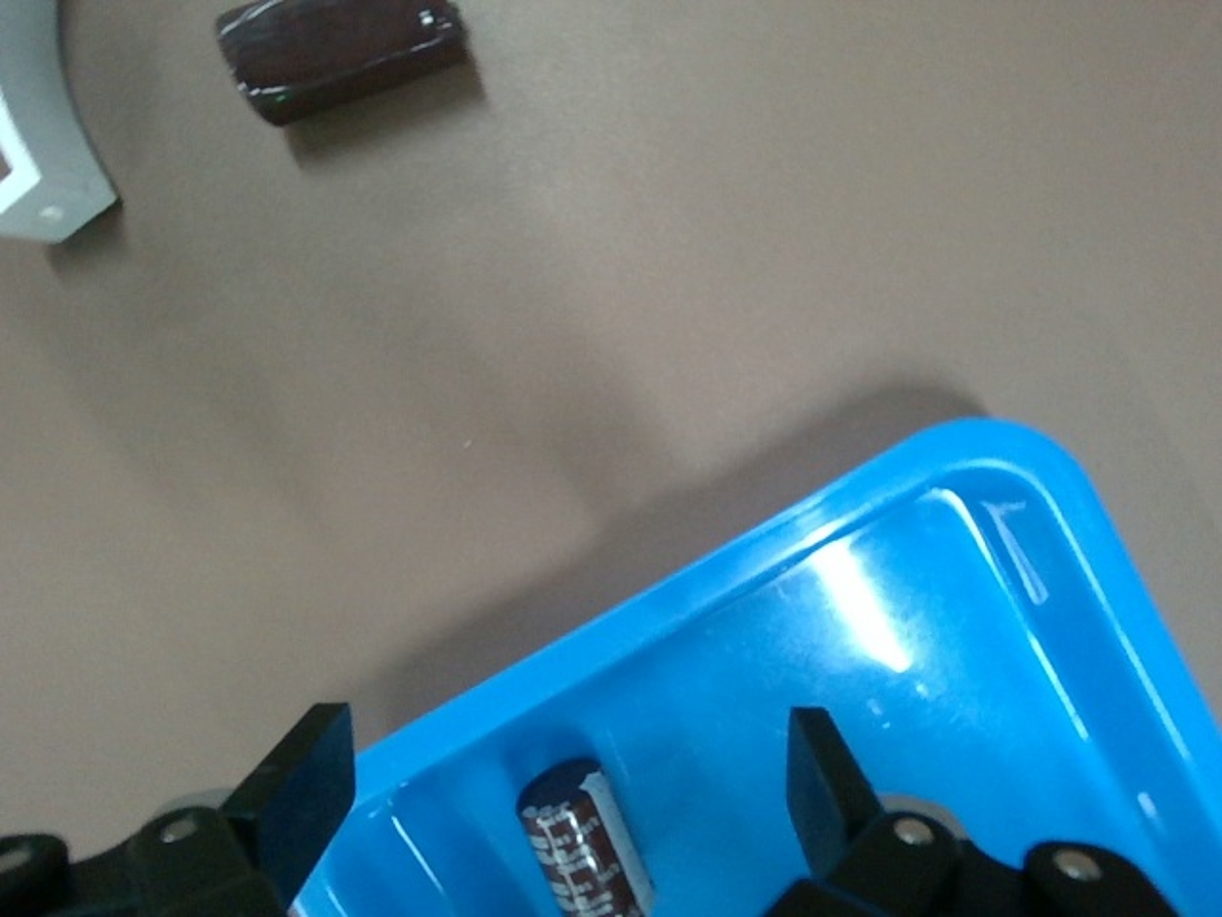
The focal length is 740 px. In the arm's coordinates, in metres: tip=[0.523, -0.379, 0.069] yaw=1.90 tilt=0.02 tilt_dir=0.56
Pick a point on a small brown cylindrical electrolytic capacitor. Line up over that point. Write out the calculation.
Small brown cylindrical electrolytic capacitor: at (569, 816)
Spot straight below the gripper: (580, 667)
Gap right in the image ~ -0.004 m
Gap up in the image ~ -0.046 m
Image right, in the arm's axes = (cos(yaw), sin(yaw)) = (cos(1.90), sin(1.90)) = (-0.323, 0.946)
Image up, in the arm's axes = (-sin(yaw), cos(yaw)) = (-0.946, -0.323)
Move = gap right * image right + gap up * image up = -0.004 * (-0.323, 0.946) + (-0.046) * (-0.946, -0.323) = (0.045, 0.011) m
New position = tip + move = (0.523, -0.379) + (0.045, 0.011) = (0.568, -0.368) m
Length of the move = sqrt(0.045**2 + 0.011**2) = 0.046 m
Already lined up (within 0.02 m)? 0.046 >= 0.02, so no
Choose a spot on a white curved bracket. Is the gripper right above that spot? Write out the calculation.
White curved bracket: at (52, 180)
Spot straight below the gripper: (580, 667)
Gap right in the image ~ -0.146 m
Gap up in the image ~ 0.140 m
Image right, in the arm's axes = (cos(yaw), sin(yaw)) = (cos(1.90), sin(1.90)) = (-0.323, 0.946)
Image up, in the arm's axes = (-sin(yaw), cos(yaw)) = (-0.946, -0.323)
Move = gap right * image right + gap up * image up = -0.146 * (-0.323, 0.946) + 0.140 * (-0.946, -0.323) = (-0.085, -0.183) m
New position = tip + move = (0.523, -0.379) + (-0.085, -0.183) = (0.438, -0.562) m
Length of the move = sqrt((-0.085)**2 + (-0.183)**2) = 0.202 m
Lined up (within 0.02 m)? 0.202 >= 0.02, so no
